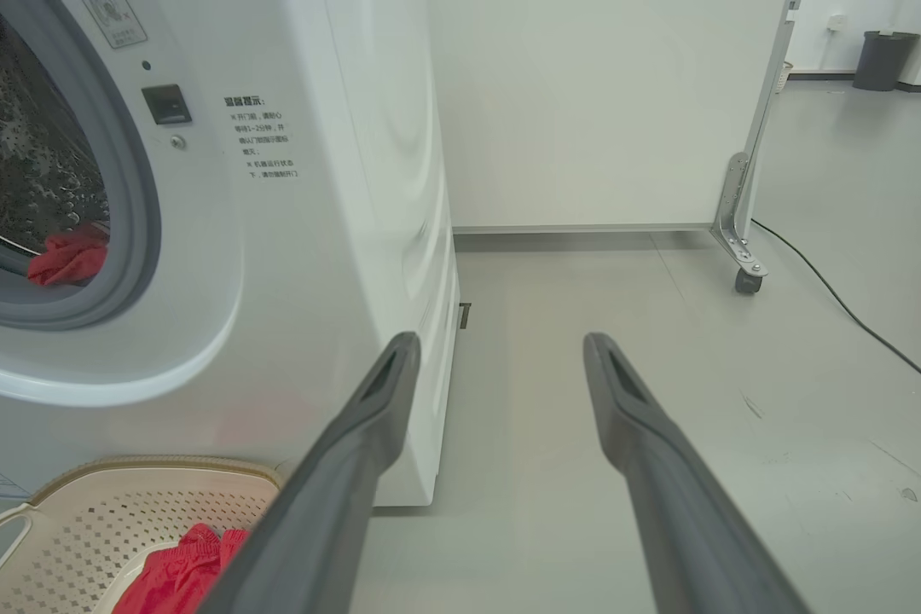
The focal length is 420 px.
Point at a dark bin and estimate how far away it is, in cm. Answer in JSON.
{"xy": [883, 60], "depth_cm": 245.8}
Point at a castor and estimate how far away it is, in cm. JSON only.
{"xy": [745, 279], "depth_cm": 80.7}
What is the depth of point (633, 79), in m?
0.742
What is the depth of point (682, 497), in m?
0.065
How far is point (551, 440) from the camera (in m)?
0.591
